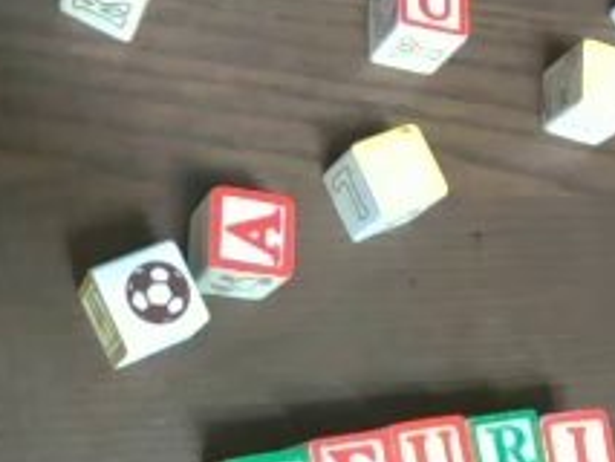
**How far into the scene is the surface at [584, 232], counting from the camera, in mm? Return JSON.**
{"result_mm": 413}

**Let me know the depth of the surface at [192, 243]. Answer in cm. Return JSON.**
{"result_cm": 33}

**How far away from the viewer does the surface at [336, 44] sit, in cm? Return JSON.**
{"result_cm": 40}

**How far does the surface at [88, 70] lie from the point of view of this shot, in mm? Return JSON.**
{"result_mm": 352}

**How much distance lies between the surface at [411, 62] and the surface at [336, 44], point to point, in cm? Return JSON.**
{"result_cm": 3}

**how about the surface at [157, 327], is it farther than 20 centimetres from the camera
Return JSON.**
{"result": true}

